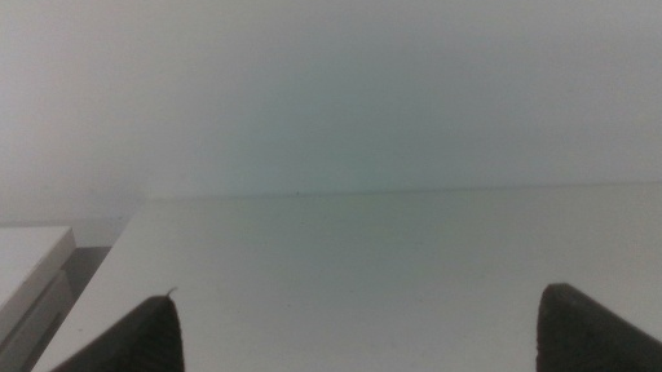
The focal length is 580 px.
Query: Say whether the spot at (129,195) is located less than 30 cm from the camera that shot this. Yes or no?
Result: no
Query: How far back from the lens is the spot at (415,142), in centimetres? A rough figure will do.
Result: 64 cm
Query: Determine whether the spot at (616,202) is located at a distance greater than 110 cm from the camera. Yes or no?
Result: no
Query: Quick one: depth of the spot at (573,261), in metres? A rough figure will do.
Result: 0.52 m
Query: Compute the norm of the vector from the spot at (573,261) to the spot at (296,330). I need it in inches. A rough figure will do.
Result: 10 in
